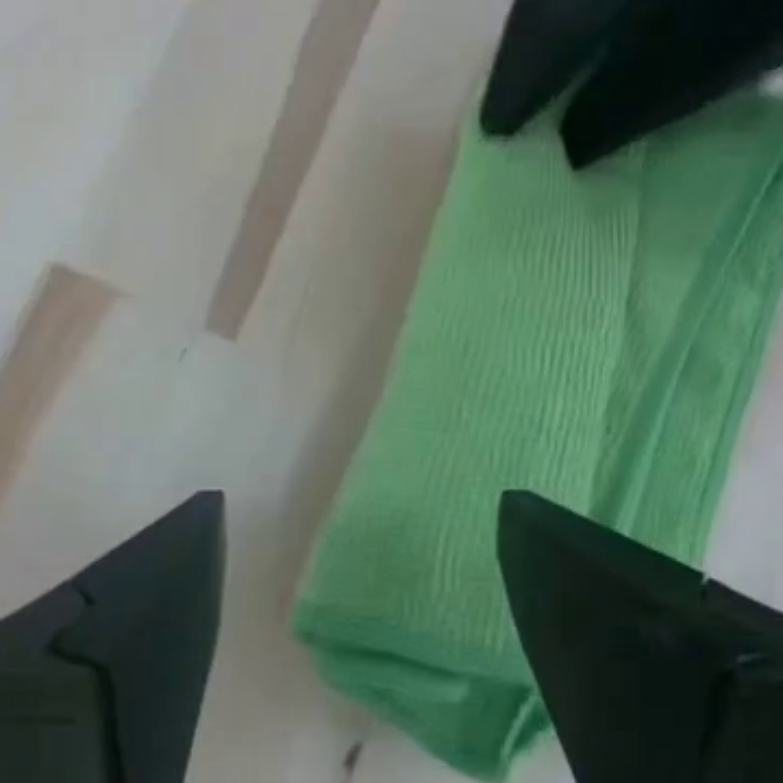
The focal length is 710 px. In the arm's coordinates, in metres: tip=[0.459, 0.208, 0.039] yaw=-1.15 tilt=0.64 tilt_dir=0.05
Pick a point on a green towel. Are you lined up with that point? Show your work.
Green towel: at (605, 272)
Where the gripper would land, going straight down: (283, 528)
Offset right in the picture: about 0.087 m
Offset up in the picture: about 0.068 m
Picture right, in the arm's axes = (cos(yaw), sin(yaw)) = (cos(-1.15), sin(-1.15)) = (0.408, -0.913)
Picture up, in the arm's axes = (-sin(yaw), cos(yaw)) = (0.913, 0.408)
Move = offset right * picture right + offset up * picture up = 0.087 * (0.408, -0.913) + 0.068 * (0.913, 0.408) = (0.098, -0.052) m
New position = tip + move = (0.459, 0.208) + (0.098, -0.052) = (0.557, 0.156) m
Length of the move = sqrt(0.098^2 + (-0.052)^2) = 0.111 m
Lined up (within 0.02 m)? 0.111 >= 0.02, so no
